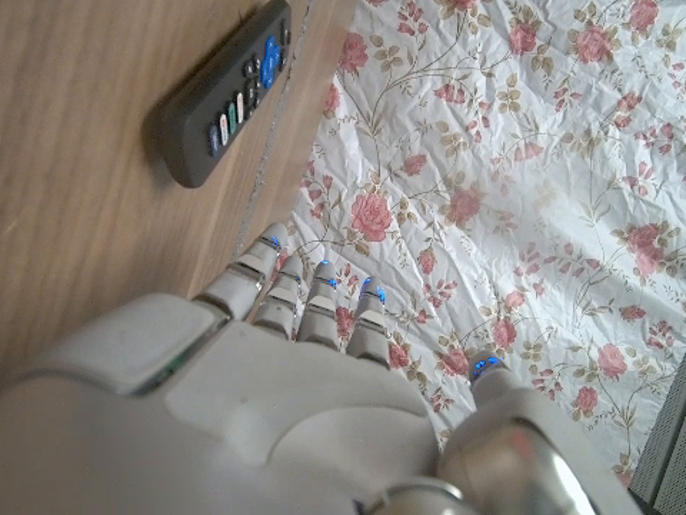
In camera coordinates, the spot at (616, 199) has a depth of 0.587 metres.
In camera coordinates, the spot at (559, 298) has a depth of 0.607 metres.
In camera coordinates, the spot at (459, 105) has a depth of 0.571 metres.
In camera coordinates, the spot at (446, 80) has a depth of 0.568 metres.
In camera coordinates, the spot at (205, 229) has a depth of 0.236 metres.
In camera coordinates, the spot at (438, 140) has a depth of 0.578 metres.
